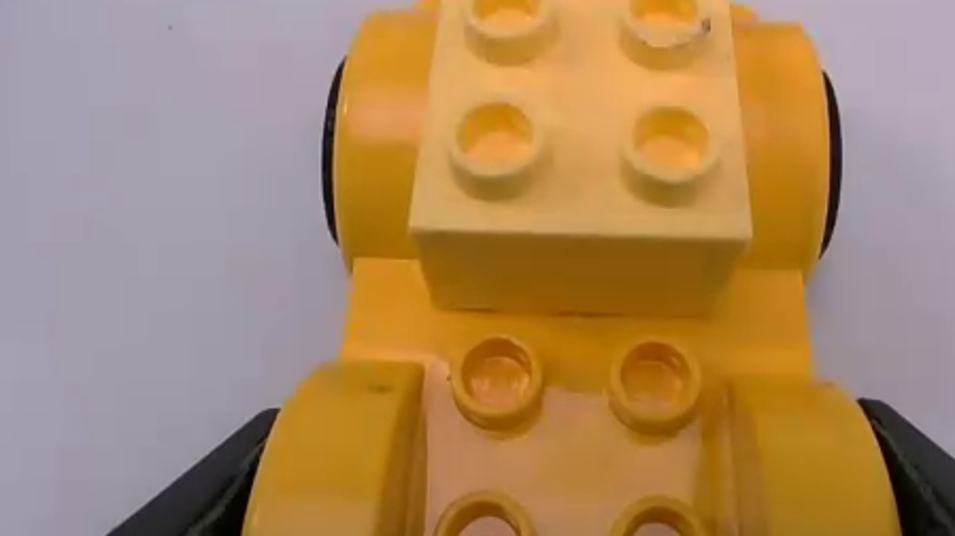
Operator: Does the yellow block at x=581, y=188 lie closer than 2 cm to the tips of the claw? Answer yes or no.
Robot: No
